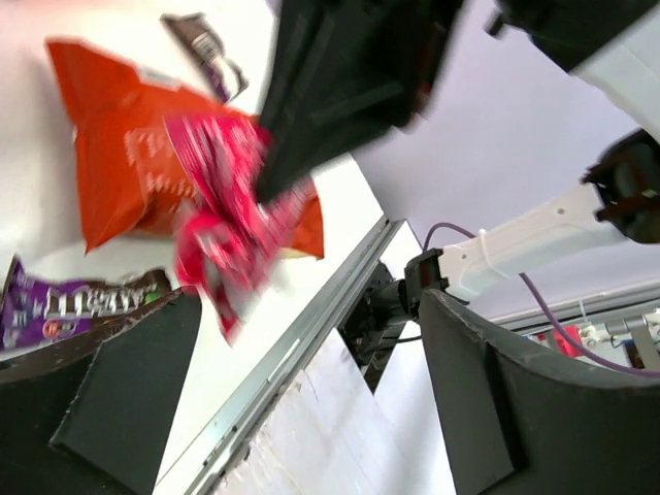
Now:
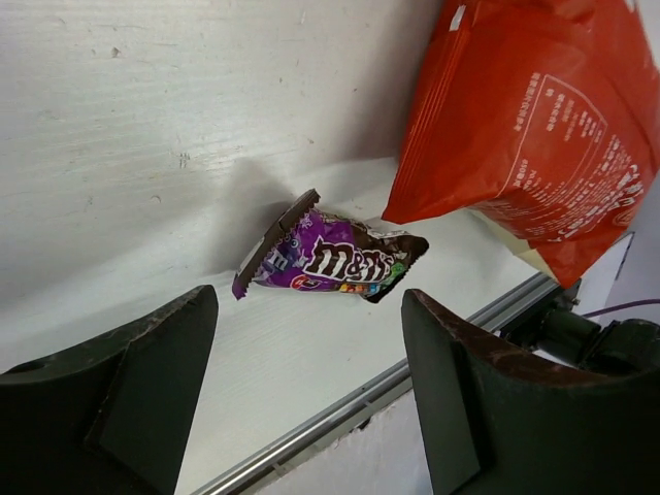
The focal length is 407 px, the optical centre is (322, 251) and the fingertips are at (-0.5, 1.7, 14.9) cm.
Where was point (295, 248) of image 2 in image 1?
[25, 303]
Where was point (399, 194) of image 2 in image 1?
[87, 234]
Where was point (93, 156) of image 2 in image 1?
out of view
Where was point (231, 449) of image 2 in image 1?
out of view
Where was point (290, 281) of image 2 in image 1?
[41, 330]
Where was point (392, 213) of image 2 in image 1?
[88, 247]
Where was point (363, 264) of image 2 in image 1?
[104, 296]
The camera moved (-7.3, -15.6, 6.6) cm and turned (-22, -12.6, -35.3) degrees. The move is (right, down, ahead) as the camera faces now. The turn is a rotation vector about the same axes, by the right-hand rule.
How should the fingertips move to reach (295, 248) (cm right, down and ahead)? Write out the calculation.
In image 1: (25, 303)
Lens distortion: small
With the camera's turn undone = (25, 303) rotated by (22, 12.6, 35.3) degrees = (189, 2)
Shift in y = 2 - 248 = -246 px
Pixels from centre = 2 - 251 = -249 px
Depth = (focal length · move down - pixels from centre · move ahead) / shift = (407 · (-15.6) - (-249) · 6.6) / (-246) = (-6349.2 - (-1643.4)) / (-246) = -4705.8 / (-246) = 19.1 cm
Right of the camera = (x - centre x) · depth / focal length = (295 - 322) · 19.1 / 407 = -1.3 cm
Down from the camera = (y - centre y) · depth / focal length = (248 - 251) · 19.1 / 407 = -0.1 cm
From the fingertips = (right, down, depth) - fingertips = (-1.3, -0.1, 19.1) - (-0.5, 1.7, 14.9) = (-0.8, -1.8, 4.2) cm
Between the fingers? no
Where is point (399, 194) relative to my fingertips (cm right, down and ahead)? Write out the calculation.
In image 1: (87, 234)
Lens distortion: small
With the camera's turn undone = (87, 234) rotated by (22, 12.6, 35.3) degrees = (267, -35)
Shift in y = -35 - 194 = -229 px
Pixels from centre = -35 - 251 = -286 px
Depth = (focal length · move down - pixels from centre · move ahead) / shift = (407 · (-15.6) - (-286) · 6.6) / (-229) = (-6349.2 - (-1887.6)) / (-229) = -4461.6 / (-229) = 19.5 cm
Right of the camera = (x - centre x) · depth / focal length = (399 - 322) · 19.5 / 407 = 3.7 cm
Down from the camera = (y - centre y) · depth / focal length = (194 - 251) · 19.5 / 407 = -2.7 cm
From the fingertips = (right, down, depth) - fingertips = (3.7, -2.7, 19.5) - (-0.5, 1.7, 14.9) = (4.2, -4.4, 4.6) cm
Between the fingers? no
